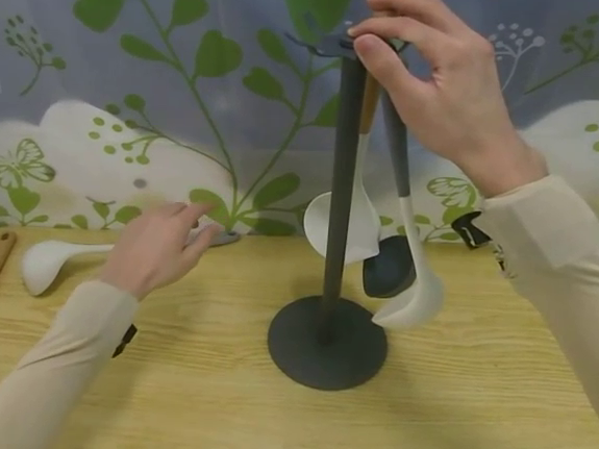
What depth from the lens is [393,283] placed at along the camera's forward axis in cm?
57.5

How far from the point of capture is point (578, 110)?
2.003 feet

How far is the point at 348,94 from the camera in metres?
0.40

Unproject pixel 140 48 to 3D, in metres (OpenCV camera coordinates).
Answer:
(-0.163, -0.200, 0.515)

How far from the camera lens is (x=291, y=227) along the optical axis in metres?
0.76

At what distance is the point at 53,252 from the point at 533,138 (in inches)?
24.76

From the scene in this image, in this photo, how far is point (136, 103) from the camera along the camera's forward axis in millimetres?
579

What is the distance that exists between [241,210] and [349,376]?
27.5 cm

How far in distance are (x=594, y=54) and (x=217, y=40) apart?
1.263 ft

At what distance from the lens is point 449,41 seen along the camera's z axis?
322 mm

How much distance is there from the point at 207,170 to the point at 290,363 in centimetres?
27.4

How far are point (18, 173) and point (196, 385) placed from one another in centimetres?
40.6

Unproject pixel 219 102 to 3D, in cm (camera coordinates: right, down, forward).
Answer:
(-8.7, -14.9, 55.9)

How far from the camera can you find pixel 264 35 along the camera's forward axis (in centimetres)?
48.5

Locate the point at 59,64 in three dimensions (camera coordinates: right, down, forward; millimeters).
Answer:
(-265, -196, 551)

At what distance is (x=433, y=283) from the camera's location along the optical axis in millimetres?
465

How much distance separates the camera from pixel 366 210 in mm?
558
